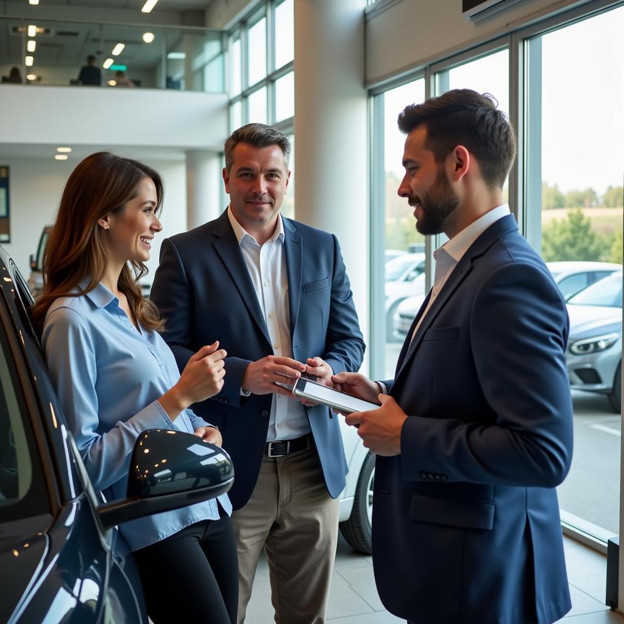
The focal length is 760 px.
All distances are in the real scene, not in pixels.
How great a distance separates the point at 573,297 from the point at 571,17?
1439mm

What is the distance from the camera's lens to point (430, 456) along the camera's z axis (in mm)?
1386

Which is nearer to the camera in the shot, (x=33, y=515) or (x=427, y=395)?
(x=33, y=515)

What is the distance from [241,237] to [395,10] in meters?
3.87

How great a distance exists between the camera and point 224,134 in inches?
458

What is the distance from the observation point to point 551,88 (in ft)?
13.6

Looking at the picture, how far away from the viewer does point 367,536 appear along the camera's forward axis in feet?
11.9

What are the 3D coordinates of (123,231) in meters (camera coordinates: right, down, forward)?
(-0.43, -0.18, 1.74)

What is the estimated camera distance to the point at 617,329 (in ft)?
13.1

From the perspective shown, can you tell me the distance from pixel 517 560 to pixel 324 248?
1.24 m

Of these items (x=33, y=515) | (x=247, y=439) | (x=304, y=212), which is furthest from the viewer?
(x=304, y=212)

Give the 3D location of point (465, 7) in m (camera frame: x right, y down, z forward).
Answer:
(0.91, -1.81, 4.52)

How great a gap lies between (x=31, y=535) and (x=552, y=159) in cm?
374

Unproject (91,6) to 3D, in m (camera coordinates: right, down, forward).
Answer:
(-3.85, -5.34, 13.31)

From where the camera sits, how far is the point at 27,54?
419 inches

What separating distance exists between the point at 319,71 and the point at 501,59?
6.26ft

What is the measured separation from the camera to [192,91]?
11.4 metres

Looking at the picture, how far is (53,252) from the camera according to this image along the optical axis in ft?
5.54

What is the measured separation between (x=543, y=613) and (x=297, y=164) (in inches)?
204

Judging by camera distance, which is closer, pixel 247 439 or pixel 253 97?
pixel 247 439

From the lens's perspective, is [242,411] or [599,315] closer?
[242,411]

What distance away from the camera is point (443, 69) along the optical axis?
16.6 feet

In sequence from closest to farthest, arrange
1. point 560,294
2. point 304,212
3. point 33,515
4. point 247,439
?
1. point 33,515
2. point 560,294
3. point 247,439
4. point 304,212
